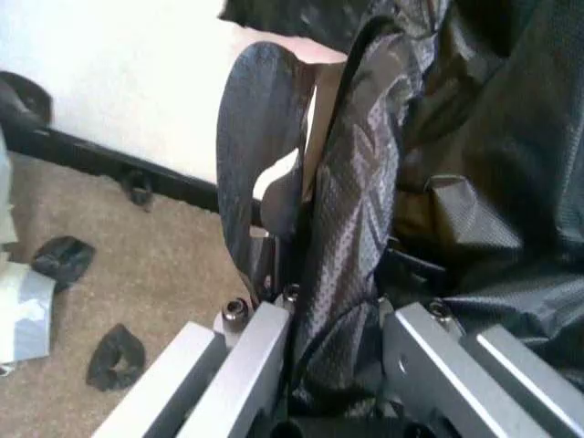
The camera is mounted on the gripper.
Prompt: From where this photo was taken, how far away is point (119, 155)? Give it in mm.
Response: 459 mm

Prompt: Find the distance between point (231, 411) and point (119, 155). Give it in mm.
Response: 482 mm

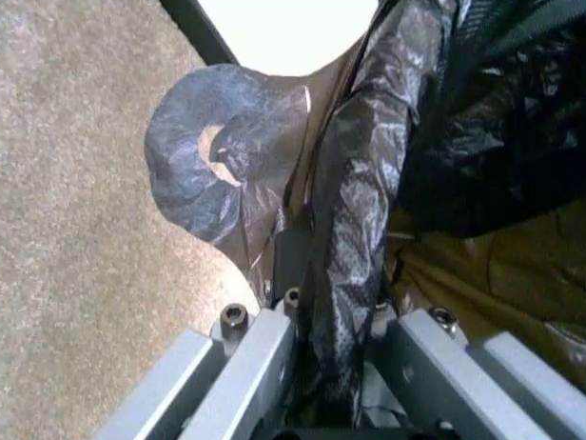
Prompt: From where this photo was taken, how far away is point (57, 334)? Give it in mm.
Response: 320 mm

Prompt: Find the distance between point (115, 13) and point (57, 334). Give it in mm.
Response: 297 mm

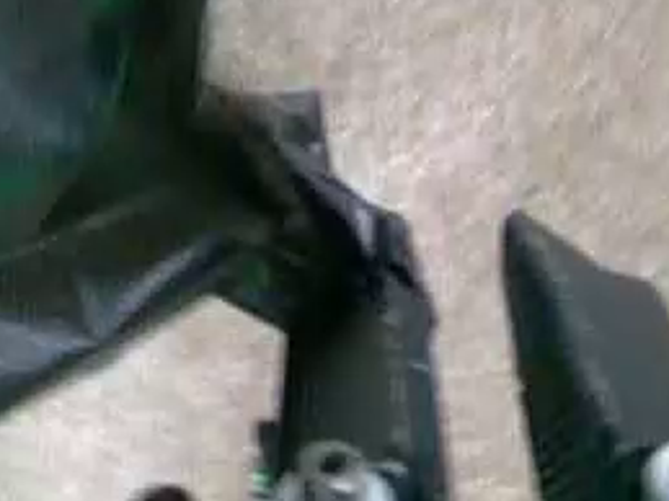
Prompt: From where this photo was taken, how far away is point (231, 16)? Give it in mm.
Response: 528 mm

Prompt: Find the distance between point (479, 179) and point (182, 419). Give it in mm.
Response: 176 mm

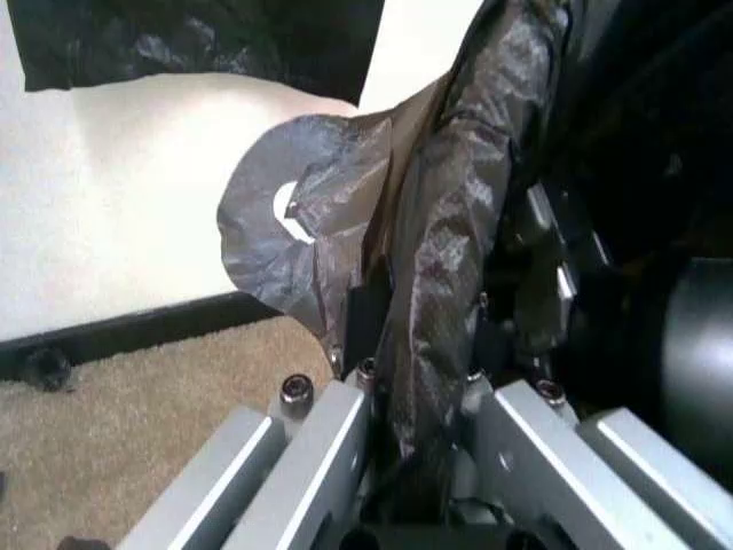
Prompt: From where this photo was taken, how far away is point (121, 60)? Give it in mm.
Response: 303 mm

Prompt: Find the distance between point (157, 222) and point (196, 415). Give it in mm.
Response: 196 mm

